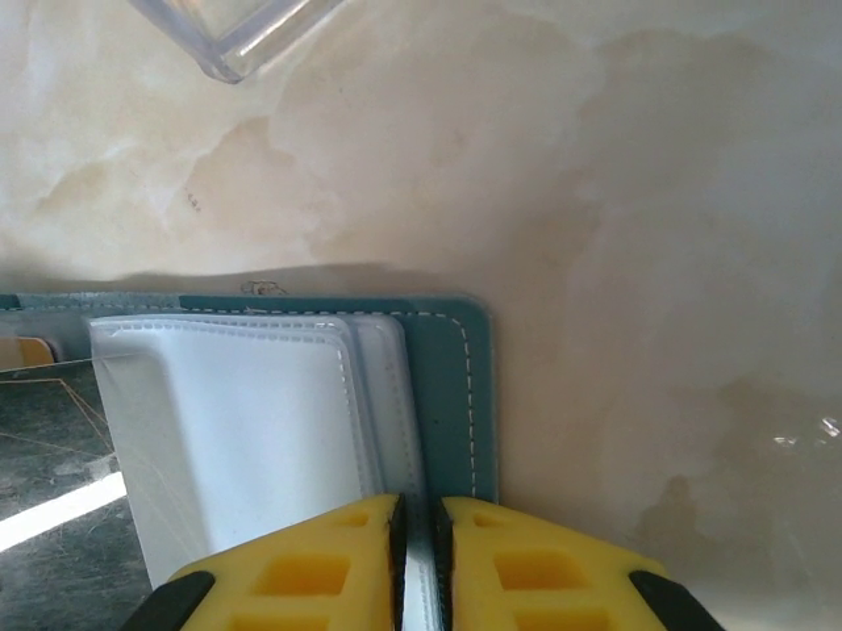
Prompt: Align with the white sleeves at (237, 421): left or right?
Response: left

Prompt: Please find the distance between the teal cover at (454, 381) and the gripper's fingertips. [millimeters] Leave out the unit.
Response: 28

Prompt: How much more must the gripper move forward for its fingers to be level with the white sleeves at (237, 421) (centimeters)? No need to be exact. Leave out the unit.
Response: 1

